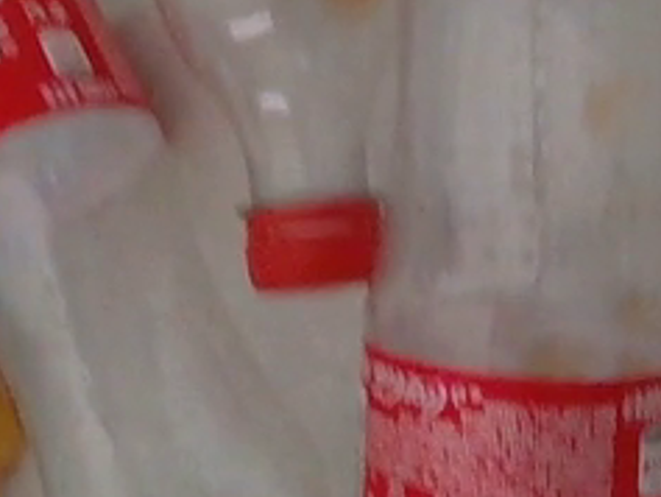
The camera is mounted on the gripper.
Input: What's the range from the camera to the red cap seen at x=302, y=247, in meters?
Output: ~0.23 m
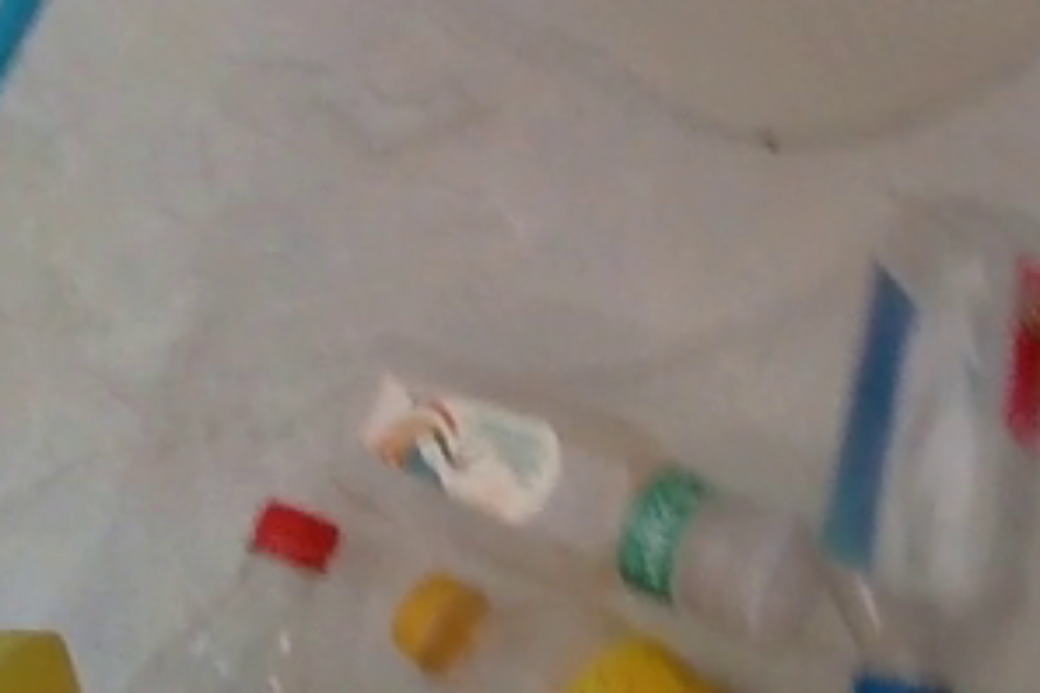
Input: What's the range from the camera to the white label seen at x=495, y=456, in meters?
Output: ~0.44 m
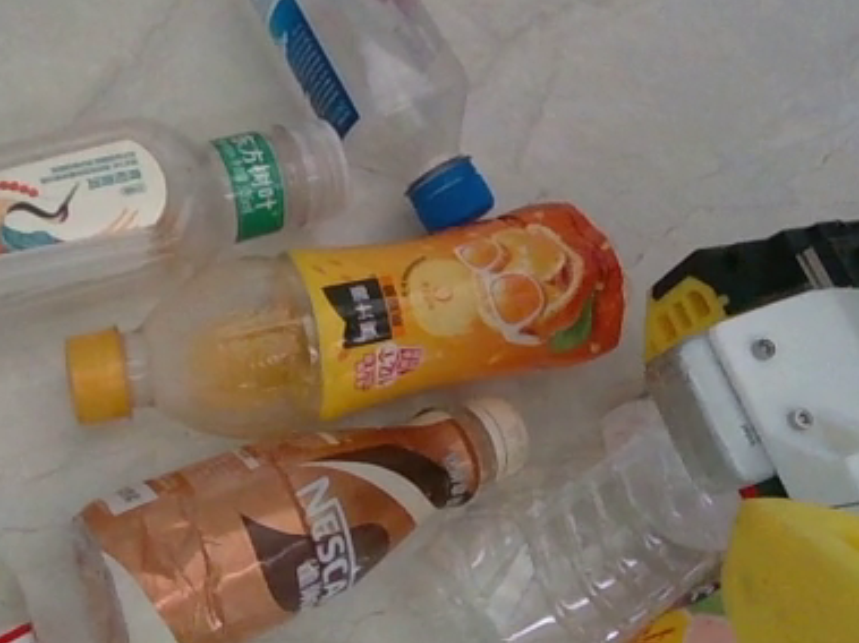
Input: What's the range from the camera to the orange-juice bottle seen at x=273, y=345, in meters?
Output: ~0.30 m
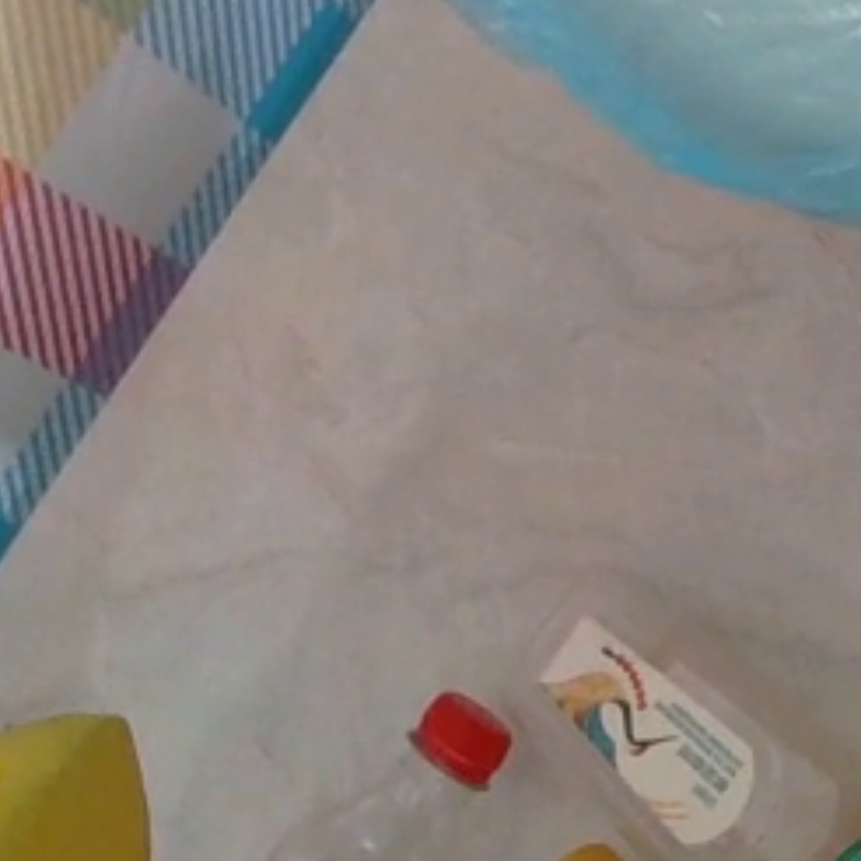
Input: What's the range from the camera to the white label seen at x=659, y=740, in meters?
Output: ~0.38 m
